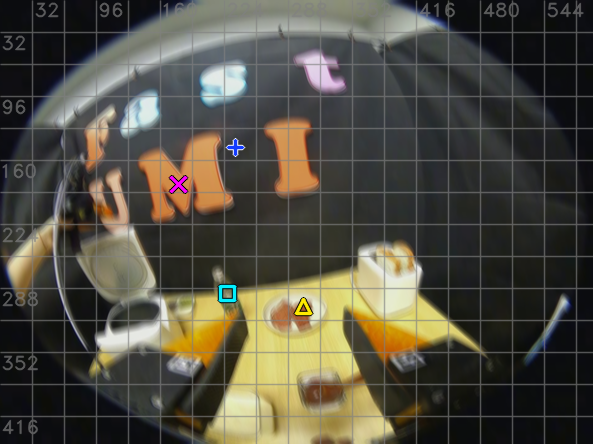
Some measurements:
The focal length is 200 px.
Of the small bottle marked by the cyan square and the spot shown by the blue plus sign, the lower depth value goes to the small bottle marked by the cyan square.
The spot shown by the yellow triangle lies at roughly 55.5 centimeters from the camera.
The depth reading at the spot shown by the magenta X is 61.7 centimeters.
